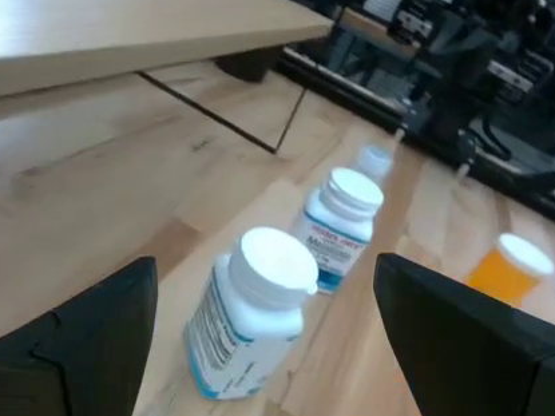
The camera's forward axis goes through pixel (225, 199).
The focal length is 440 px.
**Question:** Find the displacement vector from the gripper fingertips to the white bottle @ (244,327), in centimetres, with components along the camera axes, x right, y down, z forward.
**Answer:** (-0.2, 3.8, 8.4)

